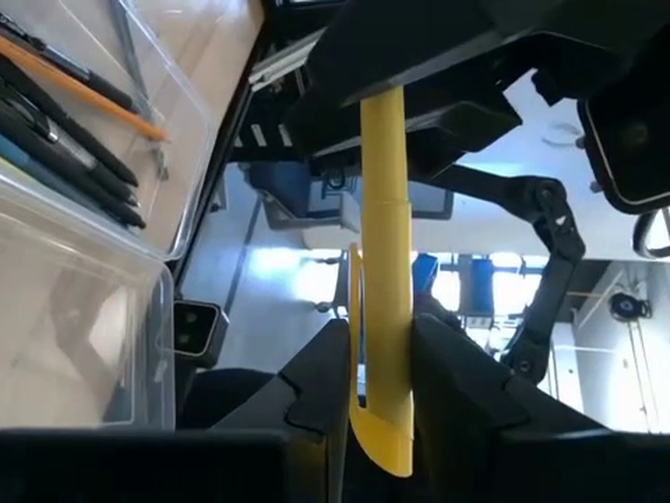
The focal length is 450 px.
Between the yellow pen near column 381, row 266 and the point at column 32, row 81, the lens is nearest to the yellow pen near column 381, row 266.
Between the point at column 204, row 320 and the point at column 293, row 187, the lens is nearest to the point at column 204, row 320.
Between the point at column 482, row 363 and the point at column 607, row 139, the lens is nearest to the point at column 482, row 363.
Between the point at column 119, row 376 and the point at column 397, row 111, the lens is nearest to the point at column 397, row 111.
